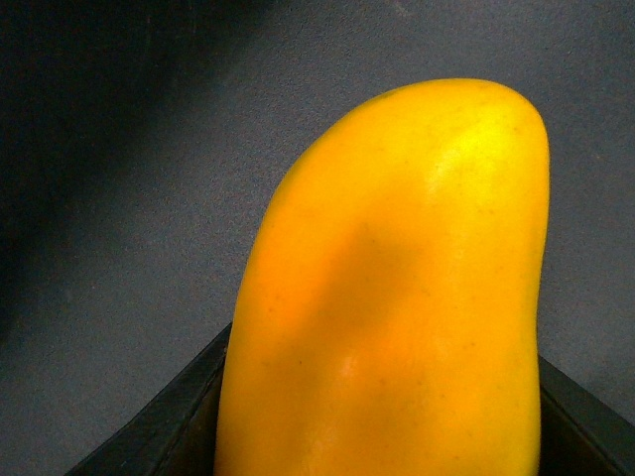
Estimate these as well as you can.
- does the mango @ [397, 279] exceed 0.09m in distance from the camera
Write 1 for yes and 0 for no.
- 0
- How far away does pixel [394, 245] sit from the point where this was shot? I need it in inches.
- Maybe 2.4in.
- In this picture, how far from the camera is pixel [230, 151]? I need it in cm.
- 12.6cm from the camera.
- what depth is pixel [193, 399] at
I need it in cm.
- The depth is 6.9cm.
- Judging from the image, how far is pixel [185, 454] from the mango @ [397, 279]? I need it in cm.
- Best guess: 4.5cm.
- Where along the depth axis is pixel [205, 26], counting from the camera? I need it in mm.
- The depth is 130mm.
